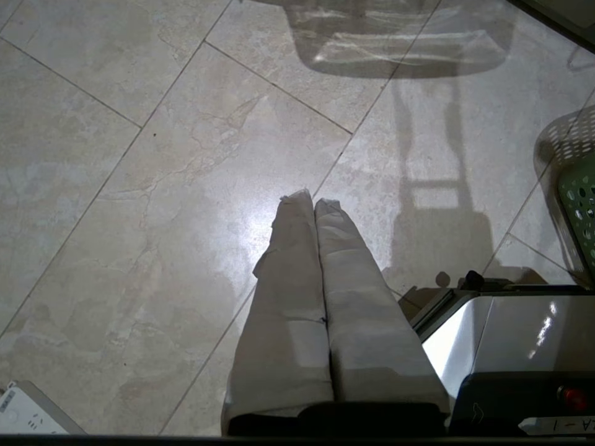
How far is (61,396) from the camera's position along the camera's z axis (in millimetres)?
707

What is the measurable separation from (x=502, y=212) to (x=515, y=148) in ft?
0.414

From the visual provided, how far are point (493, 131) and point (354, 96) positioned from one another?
27.3 cm

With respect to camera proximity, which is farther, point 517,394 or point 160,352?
point 160,352

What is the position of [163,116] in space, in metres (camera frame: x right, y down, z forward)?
(-0.255, -0.203, 0.749)

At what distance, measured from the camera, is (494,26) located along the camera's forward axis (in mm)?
805

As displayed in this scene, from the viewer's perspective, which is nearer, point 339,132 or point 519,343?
point 519,343

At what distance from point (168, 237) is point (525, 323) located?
57.6 cm

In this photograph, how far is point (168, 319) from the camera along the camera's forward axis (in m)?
0.722

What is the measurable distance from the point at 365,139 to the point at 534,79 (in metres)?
0.352

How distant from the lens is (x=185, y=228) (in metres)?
0.736

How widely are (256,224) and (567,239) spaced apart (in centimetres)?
58.3

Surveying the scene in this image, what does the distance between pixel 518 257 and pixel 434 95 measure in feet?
1.129

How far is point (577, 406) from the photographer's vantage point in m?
0.496

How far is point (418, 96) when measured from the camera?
2.570 feet

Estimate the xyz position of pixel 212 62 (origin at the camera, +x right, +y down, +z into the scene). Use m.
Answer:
(-0.164, -0.308, 0.763)

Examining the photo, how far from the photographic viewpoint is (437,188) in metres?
0.770

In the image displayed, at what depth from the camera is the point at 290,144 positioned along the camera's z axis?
76.0 centimetres

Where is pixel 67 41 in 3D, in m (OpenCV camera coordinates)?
(-0.443, -0.350, 0.748)

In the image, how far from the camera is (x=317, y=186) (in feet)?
2.481

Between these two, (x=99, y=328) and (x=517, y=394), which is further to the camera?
(x=99, y=328)
